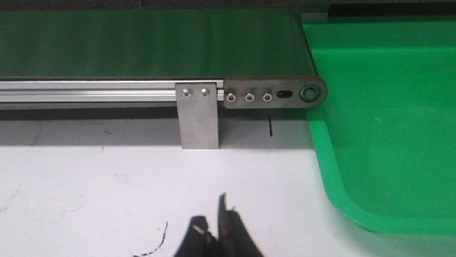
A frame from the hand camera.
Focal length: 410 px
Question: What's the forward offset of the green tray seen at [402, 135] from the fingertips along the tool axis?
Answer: Roughly 24.9 centimeters

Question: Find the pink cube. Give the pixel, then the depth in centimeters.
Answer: Can't see any pink cube

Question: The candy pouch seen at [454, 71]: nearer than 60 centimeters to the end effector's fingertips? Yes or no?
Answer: Not found

